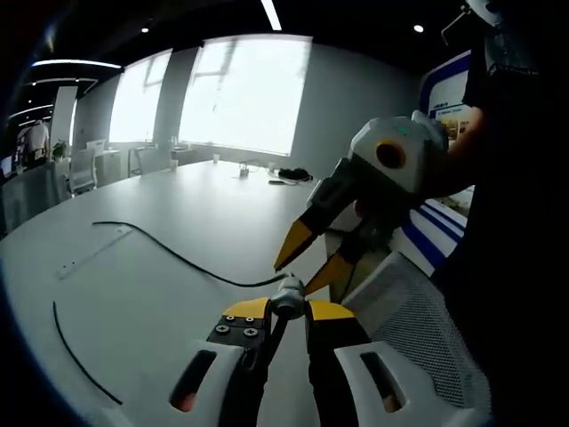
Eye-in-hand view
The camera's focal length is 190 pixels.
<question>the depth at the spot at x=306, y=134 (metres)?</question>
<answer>Somewhere near 2.26 metres.</answer>
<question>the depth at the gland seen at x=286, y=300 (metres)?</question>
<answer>Somewhere near 0.10 metres.</answer>
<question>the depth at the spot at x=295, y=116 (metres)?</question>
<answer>Somewhere near 2.28 metres.</answer>
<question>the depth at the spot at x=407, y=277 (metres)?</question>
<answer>Somewhere near 0.24 metres.</answer>
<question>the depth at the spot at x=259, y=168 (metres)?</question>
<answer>Somewhere near 1.83 metres.</answer>
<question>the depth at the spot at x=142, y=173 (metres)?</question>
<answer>Somewhere near 1.05 metres.</answer>
